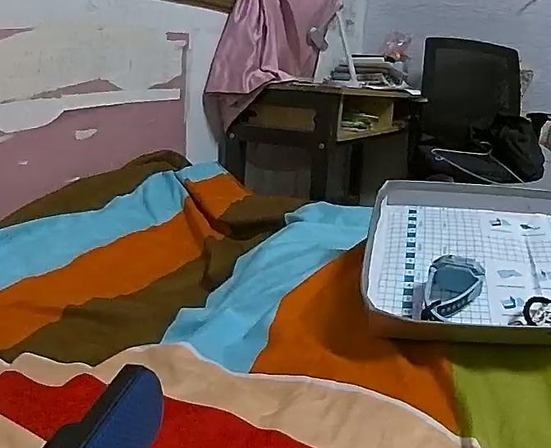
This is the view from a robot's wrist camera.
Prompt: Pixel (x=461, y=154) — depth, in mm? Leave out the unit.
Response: 1771

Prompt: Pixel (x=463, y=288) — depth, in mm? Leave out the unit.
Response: 477

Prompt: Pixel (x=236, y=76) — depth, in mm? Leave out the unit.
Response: 1401

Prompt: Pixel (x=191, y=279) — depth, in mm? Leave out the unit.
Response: 803

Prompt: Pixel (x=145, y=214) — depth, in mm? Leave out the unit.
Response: 1054

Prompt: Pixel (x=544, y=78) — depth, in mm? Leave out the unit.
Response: 2012

